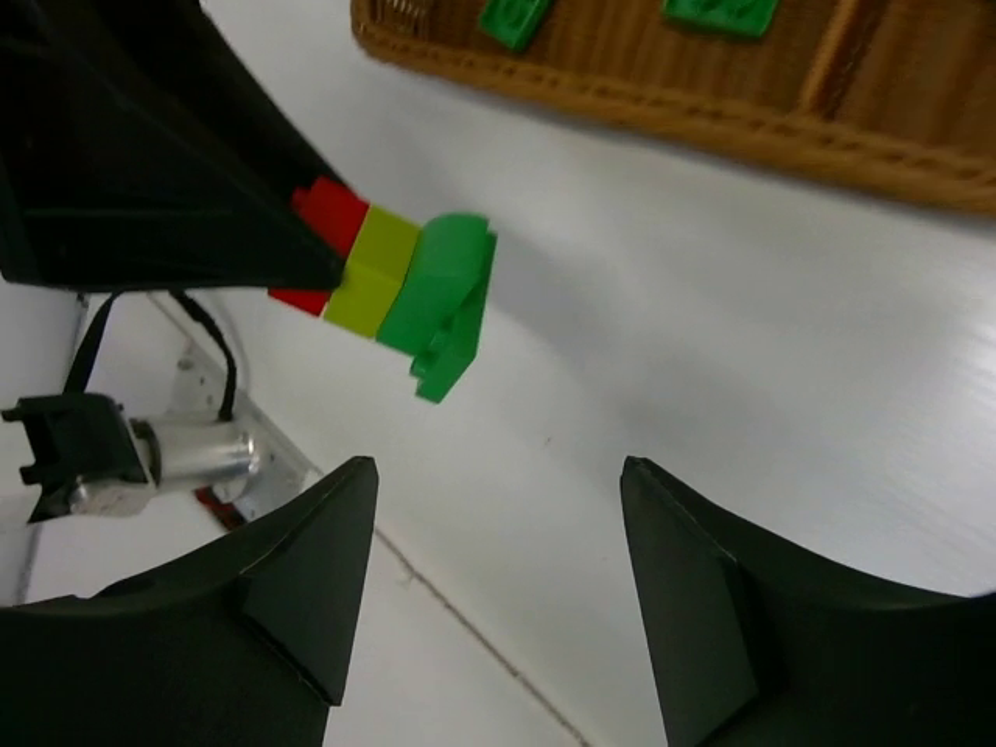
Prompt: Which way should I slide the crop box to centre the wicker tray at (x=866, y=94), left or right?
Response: Right.

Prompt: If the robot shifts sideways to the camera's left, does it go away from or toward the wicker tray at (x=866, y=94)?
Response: Away from.

